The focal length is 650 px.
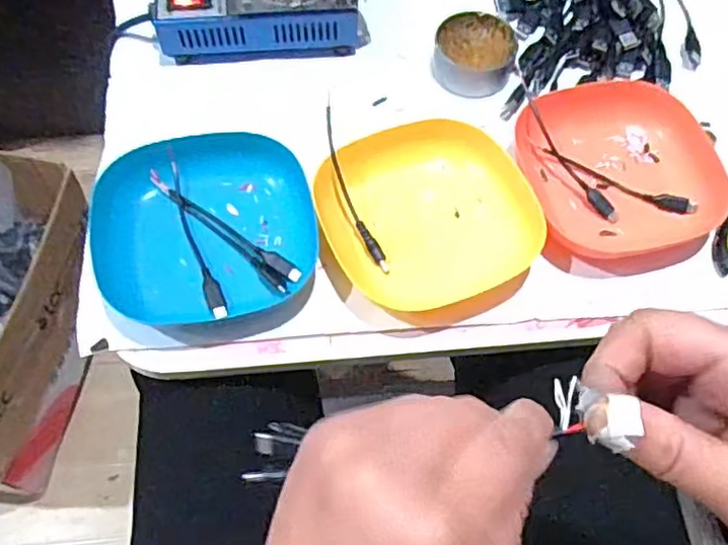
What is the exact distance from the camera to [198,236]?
0.446 metres

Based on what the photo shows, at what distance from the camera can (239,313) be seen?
0.416m

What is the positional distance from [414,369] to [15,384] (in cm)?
51.4

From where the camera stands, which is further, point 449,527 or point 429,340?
point 429,340

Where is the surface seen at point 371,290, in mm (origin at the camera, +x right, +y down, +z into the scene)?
(6, 13, 424)

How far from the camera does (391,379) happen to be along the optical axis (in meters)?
0.954

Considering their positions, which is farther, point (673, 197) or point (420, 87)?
point (420, 87)

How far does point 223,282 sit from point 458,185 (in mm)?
176

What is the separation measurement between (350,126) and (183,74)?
14.2cm

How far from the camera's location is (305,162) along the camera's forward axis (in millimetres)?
445

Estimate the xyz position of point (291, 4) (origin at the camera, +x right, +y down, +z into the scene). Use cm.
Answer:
(-5.3, -19.7, 50.5)

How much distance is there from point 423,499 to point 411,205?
1.042 ft

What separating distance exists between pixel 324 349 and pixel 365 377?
0.542 metres

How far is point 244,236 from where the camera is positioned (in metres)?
0.447

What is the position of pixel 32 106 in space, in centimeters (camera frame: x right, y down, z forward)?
(-50.8, -25.1, 105.0)

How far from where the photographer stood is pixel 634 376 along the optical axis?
221mm

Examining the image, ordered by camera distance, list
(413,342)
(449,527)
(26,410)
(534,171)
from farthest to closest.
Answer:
(26,410) → (534,171) → (413,342) → (449,527)

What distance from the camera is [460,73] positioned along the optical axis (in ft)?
1.700

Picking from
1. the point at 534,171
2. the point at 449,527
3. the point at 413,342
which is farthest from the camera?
the point at 534,171

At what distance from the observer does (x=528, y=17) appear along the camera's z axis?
0.552m

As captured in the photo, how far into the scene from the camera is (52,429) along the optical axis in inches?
34.00

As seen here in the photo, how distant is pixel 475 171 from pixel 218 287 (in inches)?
7.66

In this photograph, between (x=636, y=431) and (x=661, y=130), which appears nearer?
(x=636, y=431)
